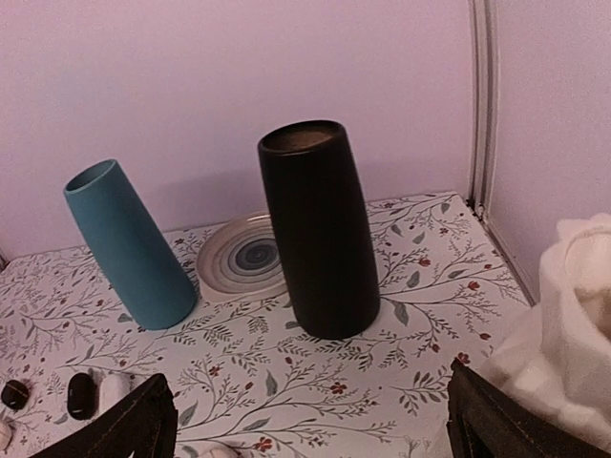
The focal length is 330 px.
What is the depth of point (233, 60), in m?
0.416
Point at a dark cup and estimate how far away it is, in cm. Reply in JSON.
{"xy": [310, 176], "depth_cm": 23.2}
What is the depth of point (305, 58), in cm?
41.6
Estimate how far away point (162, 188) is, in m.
0.536
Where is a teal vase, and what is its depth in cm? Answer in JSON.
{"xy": [136, 260], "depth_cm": 32.5}
